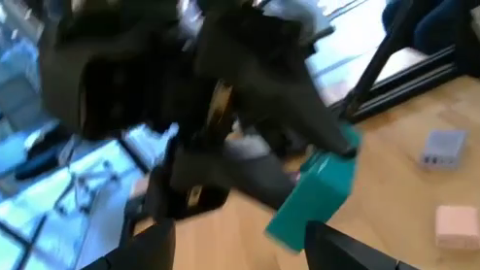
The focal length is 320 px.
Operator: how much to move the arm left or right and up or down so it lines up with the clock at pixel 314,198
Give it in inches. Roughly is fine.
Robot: right by 1 and up by 0
